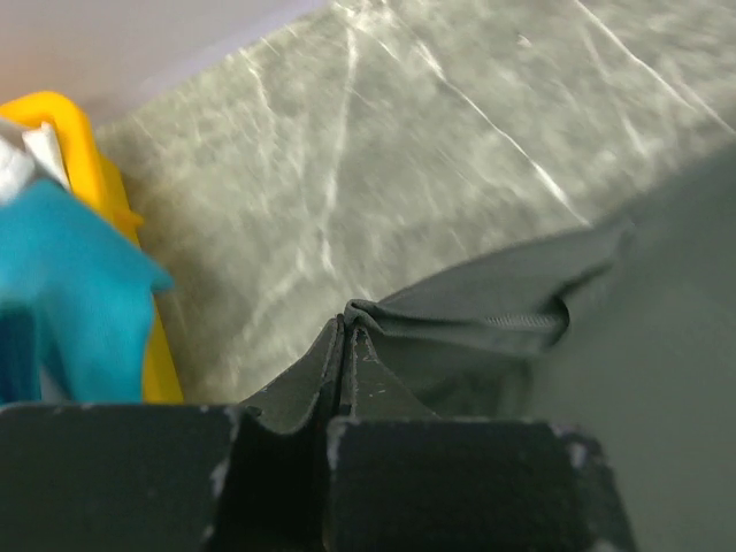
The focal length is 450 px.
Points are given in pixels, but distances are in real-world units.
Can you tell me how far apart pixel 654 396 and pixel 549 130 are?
16.8 cm

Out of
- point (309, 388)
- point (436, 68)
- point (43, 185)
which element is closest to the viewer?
point (309, 388)

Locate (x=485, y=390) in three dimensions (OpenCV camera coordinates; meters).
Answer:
(0.068, 0.063, 0.254)

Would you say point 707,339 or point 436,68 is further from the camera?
point 436,68

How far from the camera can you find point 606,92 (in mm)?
280

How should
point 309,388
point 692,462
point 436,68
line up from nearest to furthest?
point 309,388 → point 692,462 → point 436,68

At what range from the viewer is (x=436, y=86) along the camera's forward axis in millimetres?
287

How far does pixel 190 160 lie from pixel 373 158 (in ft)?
0.385

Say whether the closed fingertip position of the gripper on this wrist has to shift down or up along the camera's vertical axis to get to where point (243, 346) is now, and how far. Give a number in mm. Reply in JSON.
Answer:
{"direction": "down", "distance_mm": 23}

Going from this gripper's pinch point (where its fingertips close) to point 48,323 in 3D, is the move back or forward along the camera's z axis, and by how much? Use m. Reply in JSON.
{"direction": "forward", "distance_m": 0.019}

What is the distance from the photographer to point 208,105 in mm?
293

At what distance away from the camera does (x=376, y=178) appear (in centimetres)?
27.9

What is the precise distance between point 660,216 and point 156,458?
306mm

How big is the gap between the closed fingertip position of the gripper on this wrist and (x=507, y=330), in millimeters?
122

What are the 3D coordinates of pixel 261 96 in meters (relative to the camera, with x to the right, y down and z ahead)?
(-0.068, -0.119, 0.292)

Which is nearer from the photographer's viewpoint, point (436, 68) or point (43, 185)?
point (43, 185)

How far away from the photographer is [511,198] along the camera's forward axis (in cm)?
27.3

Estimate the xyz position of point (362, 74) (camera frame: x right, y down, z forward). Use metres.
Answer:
(-0.002, -0.133, 0.291)

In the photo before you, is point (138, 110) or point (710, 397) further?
point (138, 110)

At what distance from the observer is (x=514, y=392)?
25.4cm

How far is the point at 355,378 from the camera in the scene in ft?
0.308

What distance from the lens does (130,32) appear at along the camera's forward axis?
25.7cm

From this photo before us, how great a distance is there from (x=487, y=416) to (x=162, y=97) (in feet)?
0.940

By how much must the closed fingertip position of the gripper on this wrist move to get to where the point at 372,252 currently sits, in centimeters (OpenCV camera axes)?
(0.9, -3.4, 12.3)

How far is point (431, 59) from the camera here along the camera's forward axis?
11.41 inches

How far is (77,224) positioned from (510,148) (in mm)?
237

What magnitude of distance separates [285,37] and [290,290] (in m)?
0.171
